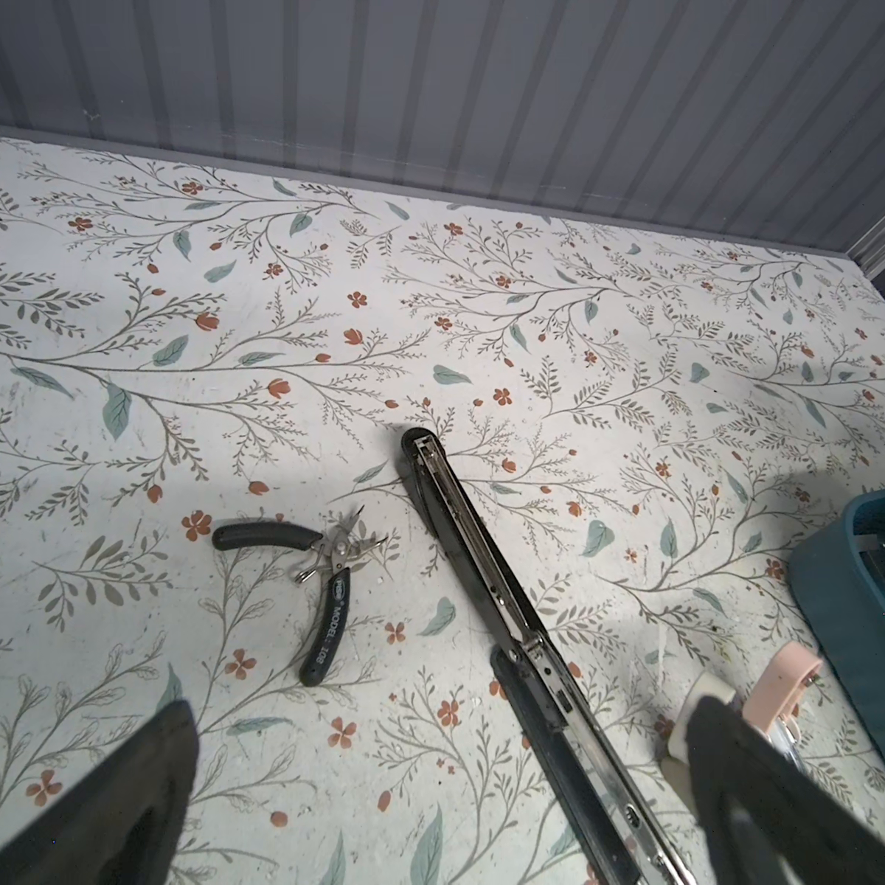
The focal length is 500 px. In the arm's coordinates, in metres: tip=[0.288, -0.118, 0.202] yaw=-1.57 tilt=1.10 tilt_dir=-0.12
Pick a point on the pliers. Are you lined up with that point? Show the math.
Pliers: at (236, 536)
Where the gripper would land, going straight down: (345, 786)
Error right in the image ≈ -0.074 m
Error up in the image ≈ 0.110 m
Image right, in the arm's axes = (cos(yaw), sin(yaw)) = (cos(-1.57), sin(-1.57)) = (0.001, -1.000)
Image up, in the arm's axes = (-sin(yaw), cos(yaw)) = (1.000, 0.001)
Move = error right * image right + error up * image up = -0.074 * (0.001, -1.000) + 0.110 * (1.000, 0.001) = (0.110, 0.074) m
Goal = tip + move = (0.288, -0.118) + (0.110, 0.074) = (0.398, -0.044) m
Length of the move = sqrt(0.110^2 + 0.074^2) = 0.133 m
Lined up (within 0.02 m)? 0.133 >= 0.02, so no
